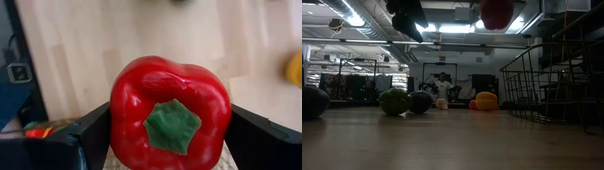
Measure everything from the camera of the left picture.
What's the straight-line gap from fingertip to the red bell pepper at pixel x=170, y=113? Answer in centimetres. Answer in JSON.
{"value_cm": 2.8}

